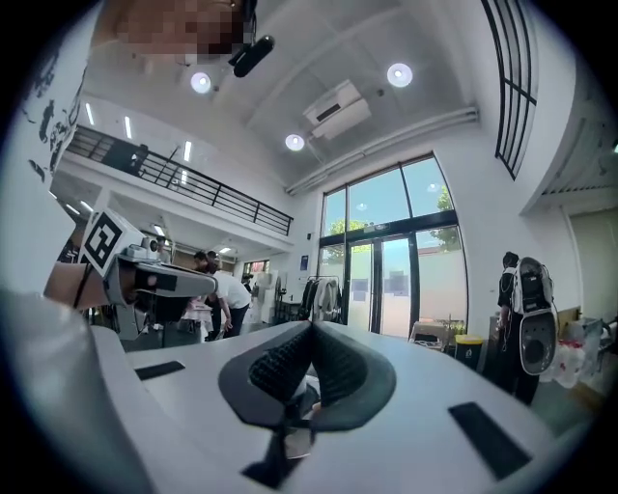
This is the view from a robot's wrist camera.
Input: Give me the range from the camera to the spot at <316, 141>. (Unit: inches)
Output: 170.8 inches
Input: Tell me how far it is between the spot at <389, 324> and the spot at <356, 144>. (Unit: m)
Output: 5.220 metres
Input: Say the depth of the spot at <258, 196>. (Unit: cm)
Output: 512.7 centimetres
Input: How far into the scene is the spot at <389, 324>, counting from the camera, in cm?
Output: 287.4 centimetres
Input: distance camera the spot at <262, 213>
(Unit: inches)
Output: 207.5 inches
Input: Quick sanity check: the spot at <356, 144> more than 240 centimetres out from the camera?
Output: yep
